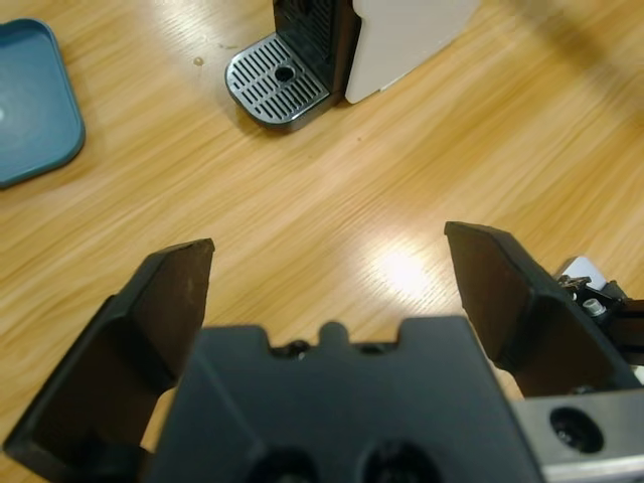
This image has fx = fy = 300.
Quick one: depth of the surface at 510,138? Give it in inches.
The camera is 13.2 in from the surface at 510,138.
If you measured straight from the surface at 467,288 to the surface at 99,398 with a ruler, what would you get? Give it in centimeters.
About 11.2 cm, straight-line.
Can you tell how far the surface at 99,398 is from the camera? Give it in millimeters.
Maybe 66 mm.
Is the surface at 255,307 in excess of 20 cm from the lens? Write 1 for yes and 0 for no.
1
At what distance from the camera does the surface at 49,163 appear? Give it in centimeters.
It's 25.4 cm away.
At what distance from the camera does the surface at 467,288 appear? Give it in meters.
0.108 m, roughly.
